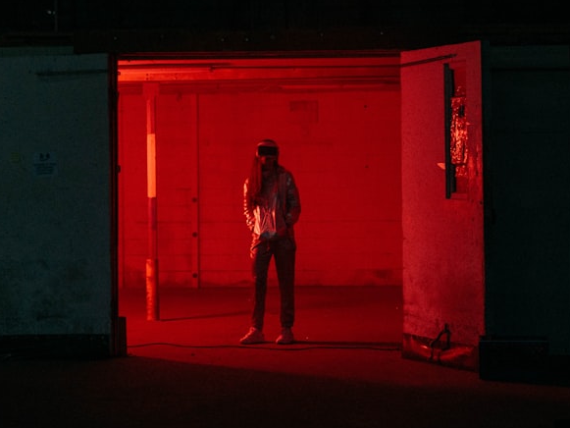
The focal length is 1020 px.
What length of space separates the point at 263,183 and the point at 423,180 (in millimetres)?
1734

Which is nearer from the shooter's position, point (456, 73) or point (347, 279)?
point (456, 73)

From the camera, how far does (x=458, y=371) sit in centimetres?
847

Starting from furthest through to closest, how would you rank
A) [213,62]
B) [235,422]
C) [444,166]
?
[213,62]
[444,166]
[235,422]

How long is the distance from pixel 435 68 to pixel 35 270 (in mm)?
3927

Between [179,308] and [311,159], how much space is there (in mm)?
3246

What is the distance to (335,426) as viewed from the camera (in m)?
6.59

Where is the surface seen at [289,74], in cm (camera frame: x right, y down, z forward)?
(6, -169, 1229)

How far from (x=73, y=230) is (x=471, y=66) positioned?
372cm

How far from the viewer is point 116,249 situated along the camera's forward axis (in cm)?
917

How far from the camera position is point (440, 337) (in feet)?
28.4

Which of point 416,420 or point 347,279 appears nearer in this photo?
point 416,420

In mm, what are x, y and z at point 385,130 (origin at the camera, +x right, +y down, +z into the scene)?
(1413, -1184, 14353)

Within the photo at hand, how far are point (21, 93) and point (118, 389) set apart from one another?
9.52 feet

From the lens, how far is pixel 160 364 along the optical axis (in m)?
8.75

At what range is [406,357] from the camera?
905cm

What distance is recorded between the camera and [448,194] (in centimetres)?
855

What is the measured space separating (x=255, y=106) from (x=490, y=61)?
6385mm

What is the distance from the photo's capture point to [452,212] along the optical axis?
8.52 m

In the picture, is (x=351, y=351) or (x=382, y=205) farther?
(x=382, y=205)

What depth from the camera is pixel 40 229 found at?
902 cm

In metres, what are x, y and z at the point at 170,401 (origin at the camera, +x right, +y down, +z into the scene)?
(-0.82, 1.34, 7.35)

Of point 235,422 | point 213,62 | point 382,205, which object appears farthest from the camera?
point 382,205
